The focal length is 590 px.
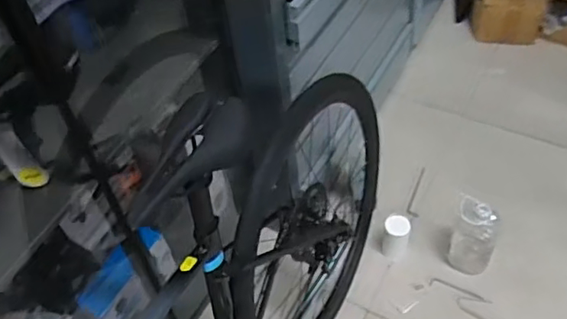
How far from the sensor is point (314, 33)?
3.962 ft

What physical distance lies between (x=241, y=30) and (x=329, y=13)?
232mm

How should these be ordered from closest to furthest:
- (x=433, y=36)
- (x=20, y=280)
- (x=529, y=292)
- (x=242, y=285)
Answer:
(x=242, y=285)
(x=20, y=280)
(x=529, y=292)
(x=433, y=36)

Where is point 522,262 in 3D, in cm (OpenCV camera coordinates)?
(64.7, 27.8, 159.4)

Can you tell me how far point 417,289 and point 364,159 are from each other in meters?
0.37

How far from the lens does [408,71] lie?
6.590 feet

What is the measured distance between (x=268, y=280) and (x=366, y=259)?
1.212 ft

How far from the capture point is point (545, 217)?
63.38 inches

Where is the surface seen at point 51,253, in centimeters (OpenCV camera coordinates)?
(-51.2, 20.8, 129.9)

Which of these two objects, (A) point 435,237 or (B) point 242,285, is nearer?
(B) point 242,285

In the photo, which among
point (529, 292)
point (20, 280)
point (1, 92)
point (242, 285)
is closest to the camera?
point (1, 92)

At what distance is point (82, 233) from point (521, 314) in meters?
1.13

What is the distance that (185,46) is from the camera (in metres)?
1.12

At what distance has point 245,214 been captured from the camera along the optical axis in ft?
3.41

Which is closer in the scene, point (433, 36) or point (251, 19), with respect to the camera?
point (251, 19)

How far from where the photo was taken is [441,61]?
2014mm

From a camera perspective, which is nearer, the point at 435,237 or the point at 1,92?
the point at 1,92

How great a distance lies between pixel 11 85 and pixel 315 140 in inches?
25.21

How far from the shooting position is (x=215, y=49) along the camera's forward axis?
45.96 inches

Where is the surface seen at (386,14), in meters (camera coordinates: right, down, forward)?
(0.282, -0.397, 1.614)

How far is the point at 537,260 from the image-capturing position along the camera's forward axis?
62.74 inches

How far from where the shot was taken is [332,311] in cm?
148.1

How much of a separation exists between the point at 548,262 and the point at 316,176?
0.74 metres
